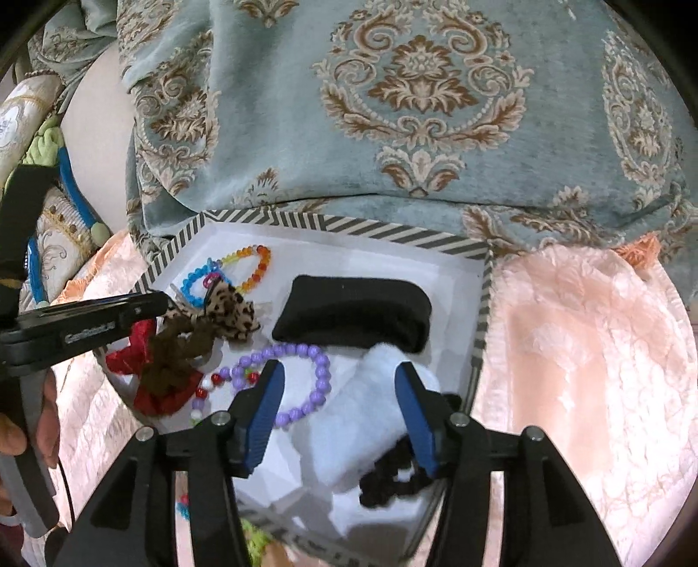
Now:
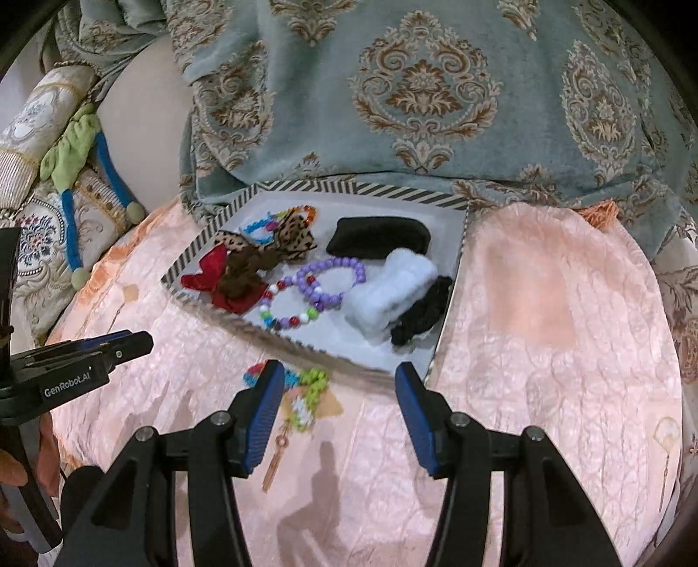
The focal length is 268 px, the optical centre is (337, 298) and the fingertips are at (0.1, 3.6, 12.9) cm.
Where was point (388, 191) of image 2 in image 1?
[370, 229]
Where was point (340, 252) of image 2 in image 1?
[293, 337]
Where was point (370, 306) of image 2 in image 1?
[331, 459]
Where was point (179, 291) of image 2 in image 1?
[108, 372]
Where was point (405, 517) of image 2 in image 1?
out of view
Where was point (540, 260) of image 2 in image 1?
[579, 333]
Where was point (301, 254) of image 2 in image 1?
[241, 334]
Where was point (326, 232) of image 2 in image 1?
[281, 291]
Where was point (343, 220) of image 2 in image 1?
[301, 280]
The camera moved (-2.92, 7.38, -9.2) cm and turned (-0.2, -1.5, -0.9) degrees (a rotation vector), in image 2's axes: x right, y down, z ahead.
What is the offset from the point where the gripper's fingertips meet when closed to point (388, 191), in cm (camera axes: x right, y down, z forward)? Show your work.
Match in image 1: (370, 229)
Lens distortion: too large to triangulate
Estimated depth ≈ 31.1 cm
Right of the camera ≈ 6.4 cm
Down from the camera ≈ -13.3 cm
From the fingertips = (right, down, depth) - fingertips = (6.4, -13.3, 31.1) - (0.1, 3.6, 12.9) = (6.3, -16.9, 18.2) cm
Between the fingers? no
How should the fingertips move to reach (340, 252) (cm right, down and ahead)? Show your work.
Match in image 1: (293, 337)
Lens distortion: small
With the camera's turn undone = (293, 337) rotated by (0.2, 1.5, 0.9) degrees = (300, 335)
Parallax in y = 335 - 252 = 83 px
Pixels from centre = 335 - 298 = 37 px
Depth = (focal length * move down - pixels from centre * move ahead) / parallax = (268 * 7.38 - 37 * (-9.2)) / 83 = (1977.84 - (-340.4)) / 83 = 2318.24 / 83 = 27.9 cm
Right of the camera = (x - centre x) * depth / focal length = (340 - 337) * 27.9 / 268 = 0.3 cm
Down from the camera = (y - centre y) * depth / focal length = (252 - 298) * 27.9 / 268 = -4.8 cm
From the fingertips = (right, down, depth) - fingertips = (0.3, -4.8, 27.9) - (0.1, 3.6, 12.9) = (0.2, -8.4, 15.0) cm
Between the fingers? no
